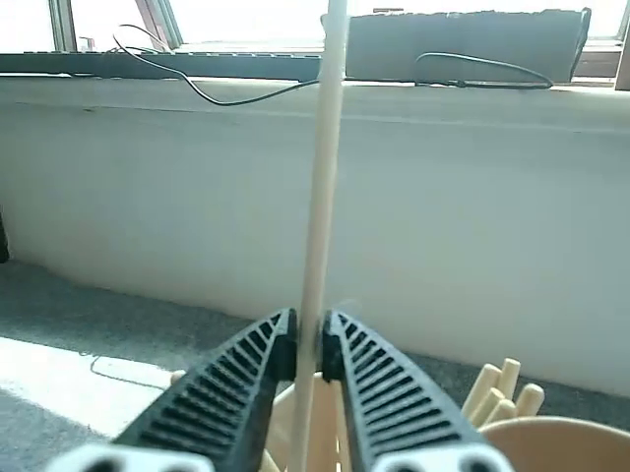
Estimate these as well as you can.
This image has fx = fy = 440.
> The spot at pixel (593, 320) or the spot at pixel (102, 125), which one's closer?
the spot at pixel (593, 320)
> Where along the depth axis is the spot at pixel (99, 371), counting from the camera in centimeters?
44.1 centimetres
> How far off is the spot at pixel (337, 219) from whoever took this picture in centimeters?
48.0 centimetres
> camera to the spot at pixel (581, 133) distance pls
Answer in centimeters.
37.3 centimetres
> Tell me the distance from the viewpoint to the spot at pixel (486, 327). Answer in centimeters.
46.2 centimetres
